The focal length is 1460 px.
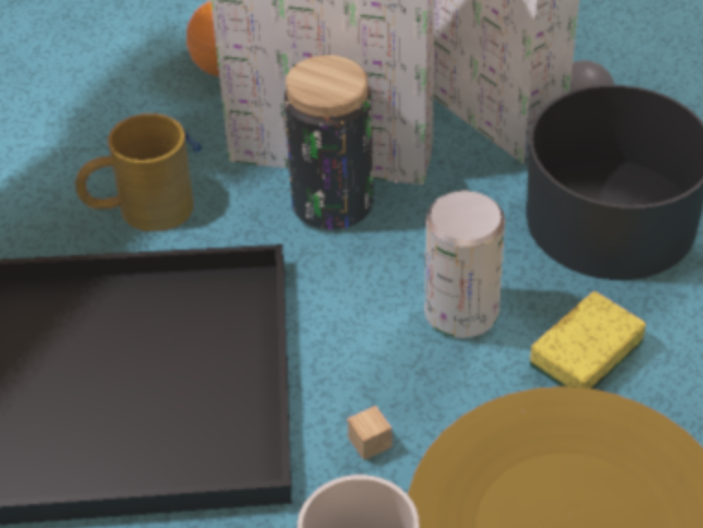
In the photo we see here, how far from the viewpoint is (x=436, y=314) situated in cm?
127.1

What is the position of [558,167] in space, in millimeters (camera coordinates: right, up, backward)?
(203, 95, -1424)

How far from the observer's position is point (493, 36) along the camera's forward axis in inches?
54.17

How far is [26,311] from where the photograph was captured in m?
1.31

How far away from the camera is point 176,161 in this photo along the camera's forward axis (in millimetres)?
1340

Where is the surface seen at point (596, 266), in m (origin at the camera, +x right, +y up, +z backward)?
(0.223, -0.003, -1.318)

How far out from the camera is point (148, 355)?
4.185 ft

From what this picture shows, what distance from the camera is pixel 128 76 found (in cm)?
154.6

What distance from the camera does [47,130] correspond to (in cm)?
148.9

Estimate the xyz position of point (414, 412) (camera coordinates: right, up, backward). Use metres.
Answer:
(0.053, -0.125, -1.227)

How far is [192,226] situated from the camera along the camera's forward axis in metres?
1.39

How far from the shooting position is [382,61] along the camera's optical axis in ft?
4.34
